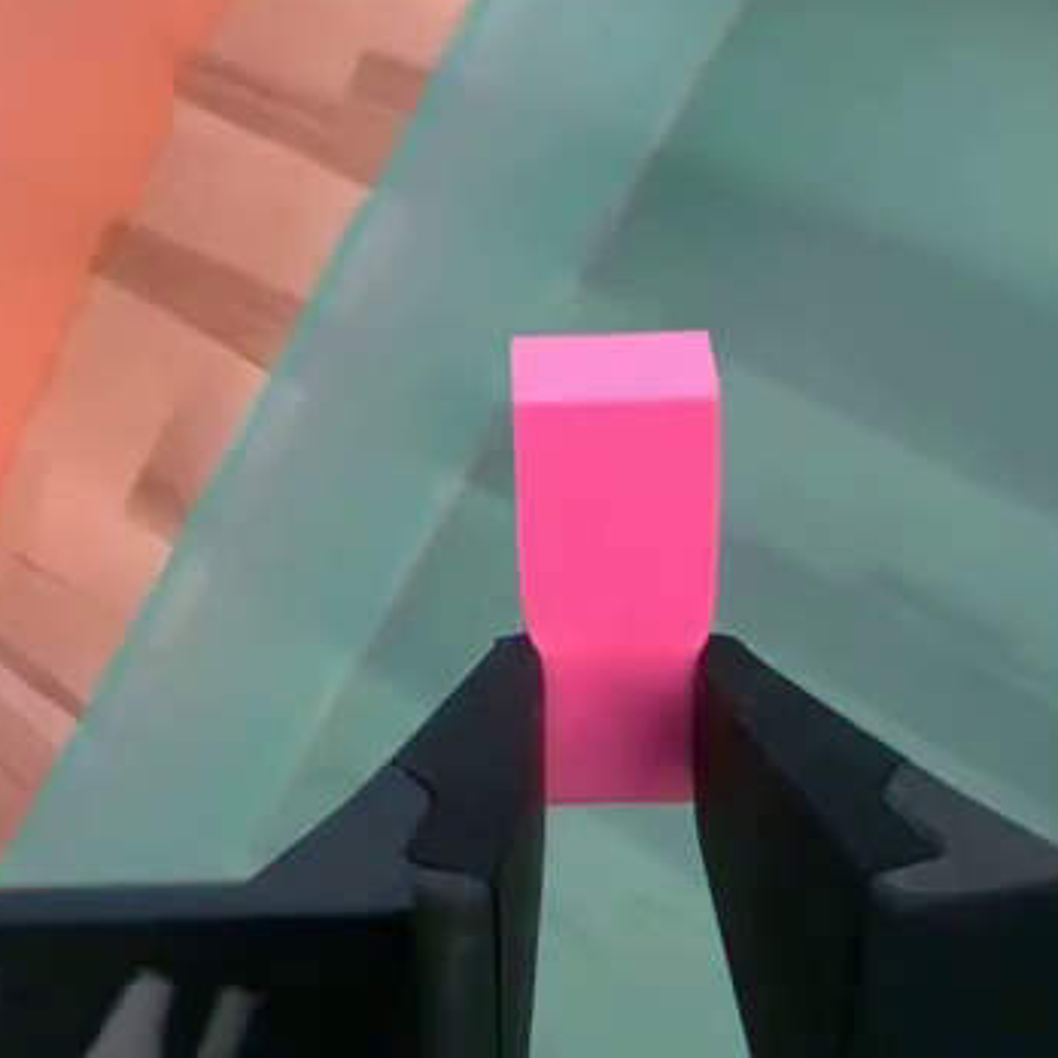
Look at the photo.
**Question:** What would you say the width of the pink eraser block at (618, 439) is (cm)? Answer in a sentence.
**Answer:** The real width of the pink eraser block at (618, 439) is roughly 1.9 cm.

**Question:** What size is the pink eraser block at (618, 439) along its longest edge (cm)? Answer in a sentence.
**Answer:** The longest measurement of the pink eraser block at (618, 439) is around 4.8 cm.

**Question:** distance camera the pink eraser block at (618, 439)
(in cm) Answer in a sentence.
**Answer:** The distance from the camera to the pink eraser block at (618, 439) is 9.2 cm.

